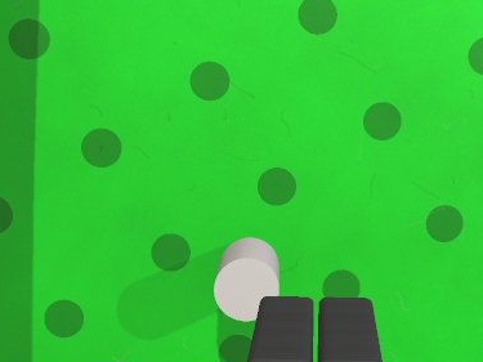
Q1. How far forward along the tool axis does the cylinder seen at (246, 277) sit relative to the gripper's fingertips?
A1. It's 3.5 inches.

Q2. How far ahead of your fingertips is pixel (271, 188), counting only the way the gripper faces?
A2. Roughly 4.5 inches.

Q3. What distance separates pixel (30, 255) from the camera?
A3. Roughly 9.7 inches.

